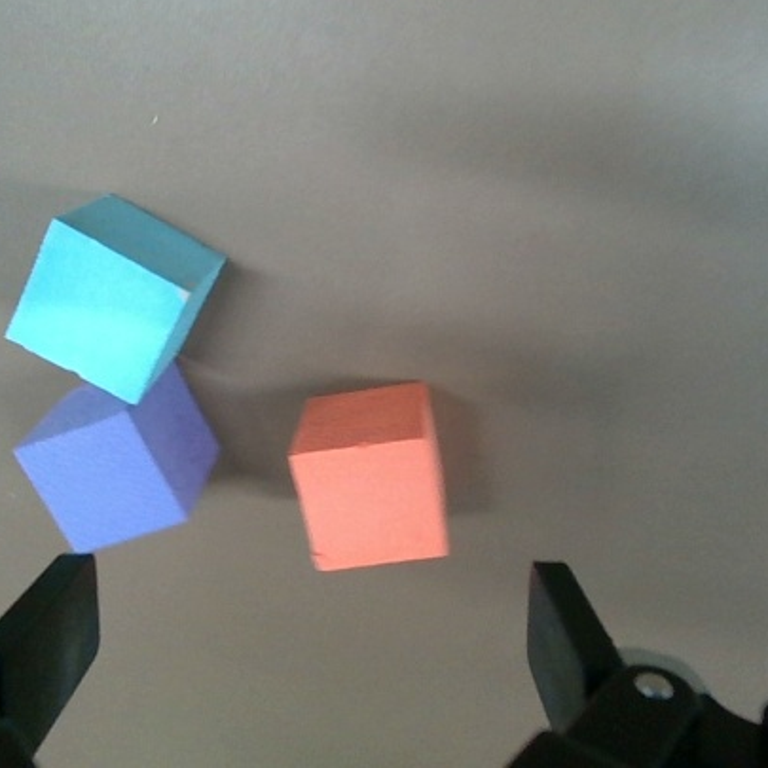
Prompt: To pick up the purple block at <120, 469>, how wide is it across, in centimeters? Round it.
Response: ~8 centimeters

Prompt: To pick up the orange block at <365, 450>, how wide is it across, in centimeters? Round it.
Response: ~6 centimeters

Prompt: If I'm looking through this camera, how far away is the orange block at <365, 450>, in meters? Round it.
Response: ~0.32 meters

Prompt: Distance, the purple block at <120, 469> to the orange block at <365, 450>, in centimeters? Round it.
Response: ~11 centimeters

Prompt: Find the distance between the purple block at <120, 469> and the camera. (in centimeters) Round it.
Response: ~32 centimeters

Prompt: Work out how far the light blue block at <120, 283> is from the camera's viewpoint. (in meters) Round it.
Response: ~0.30 meters

